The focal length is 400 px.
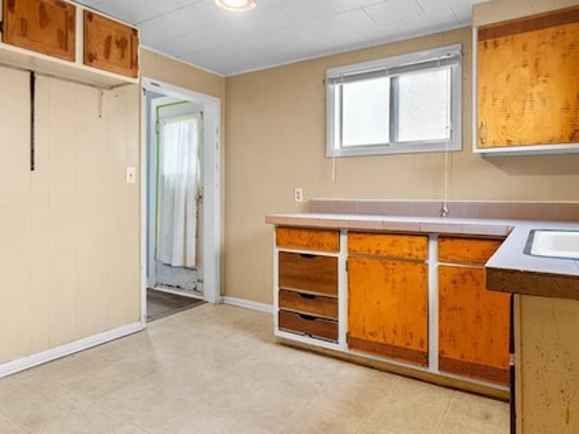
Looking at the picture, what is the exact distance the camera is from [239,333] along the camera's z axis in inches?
125

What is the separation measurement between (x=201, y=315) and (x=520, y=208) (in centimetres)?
271

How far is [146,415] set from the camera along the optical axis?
6.49ft

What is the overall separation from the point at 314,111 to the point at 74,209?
6.80 feet

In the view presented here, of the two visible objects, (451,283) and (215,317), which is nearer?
(451,283)

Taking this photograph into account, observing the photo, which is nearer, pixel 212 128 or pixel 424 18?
pixel 424 18

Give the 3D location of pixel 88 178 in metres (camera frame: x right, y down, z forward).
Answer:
(-1.47, -0.29, 2.87)

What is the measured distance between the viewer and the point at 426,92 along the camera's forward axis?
2.99m

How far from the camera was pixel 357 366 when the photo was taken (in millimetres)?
2574

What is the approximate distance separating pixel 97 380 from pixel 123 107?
1.98 meters

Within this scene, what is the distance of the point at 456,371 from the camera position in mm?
2231

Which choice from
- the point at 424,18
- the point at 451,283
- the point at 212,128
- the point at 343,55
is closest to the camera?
the point at 451,283

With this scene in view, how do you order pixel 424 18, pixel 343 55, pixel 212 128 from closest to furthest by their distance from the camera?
1. pixel 424 18
2. pixel 343 55
3. pixel 212 128

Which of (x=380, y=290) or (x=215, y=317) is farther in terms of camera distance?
(x=215, y=317)

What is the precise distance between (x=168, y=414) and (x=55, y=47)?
219cm

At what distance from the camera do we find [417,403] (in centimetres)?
212

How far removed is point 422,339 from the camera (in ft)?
7.63

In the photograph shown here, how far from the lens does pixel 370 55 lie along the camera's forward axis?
317cm

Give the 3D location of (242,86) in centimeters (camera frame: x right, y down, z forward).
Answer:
(-47, -130, 392)

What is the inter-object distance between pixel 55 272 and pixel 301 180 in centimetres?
205

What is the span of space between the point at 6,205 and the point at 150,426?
63.6 inches

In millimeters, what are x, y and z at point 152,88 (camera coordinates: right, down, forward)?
(-1169, -1102, 3351)

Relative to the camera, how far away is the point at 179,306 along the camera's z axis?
12.9 feet
